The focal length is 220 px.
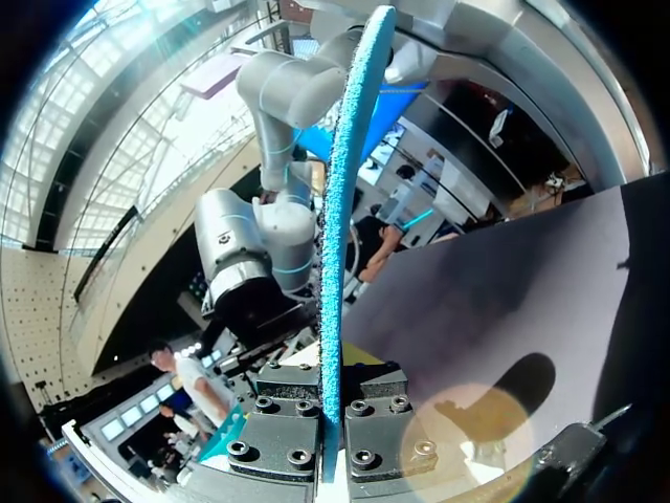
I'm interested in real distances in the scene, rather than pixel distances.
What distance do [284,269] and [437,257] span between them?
356 mm

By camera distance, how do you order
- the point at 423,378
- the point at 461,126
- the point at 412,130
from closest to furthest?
the point at 423,378 < the point at 461,126 < the point at 412,130

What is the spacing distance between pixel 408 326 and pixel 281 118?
1.485 ft

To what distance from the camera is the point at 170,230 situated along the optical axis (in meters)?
4.25

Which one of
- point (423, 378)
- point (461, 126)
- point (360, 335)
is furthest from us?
point (461, 126)

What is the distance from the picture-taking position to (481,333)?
209 millimetres

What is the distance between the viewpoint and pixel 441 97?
3.969 feet

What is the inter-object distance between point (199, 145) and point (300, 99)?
5.37 m

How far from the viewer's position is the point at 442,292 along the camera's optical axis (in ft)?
1.20

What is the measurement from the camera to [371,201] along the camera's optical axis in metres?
4.80

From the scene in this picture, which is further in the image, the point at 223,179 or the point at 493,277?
the point at 223,179

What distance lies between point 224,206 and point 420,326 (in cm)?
38.0

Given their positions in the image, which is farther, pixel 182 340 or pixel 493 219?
pixel 182 340

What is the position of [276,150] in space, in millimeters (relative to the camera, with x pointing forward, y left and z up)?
(413, 116, 221)

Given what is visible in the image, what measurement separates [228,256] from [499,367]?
1.031ft

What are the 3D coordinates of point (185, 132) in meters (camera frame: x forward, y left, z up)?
(3.508, 3.238, 2.735)

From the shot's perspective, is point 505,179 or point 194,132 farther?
point 194,132

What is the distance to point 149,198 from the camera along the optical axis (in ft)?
12.46

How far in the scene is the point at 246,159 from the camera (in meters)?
4.86

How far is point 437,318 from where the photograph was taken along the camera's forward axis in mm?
325

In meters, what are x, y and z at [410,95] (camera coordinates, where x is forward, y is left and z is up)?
(1.100, -0.509, 1.050)

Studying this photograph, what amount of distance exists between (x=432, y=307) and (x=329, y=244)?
0.36 meters

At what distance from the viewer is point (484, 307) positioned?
0.765 feet
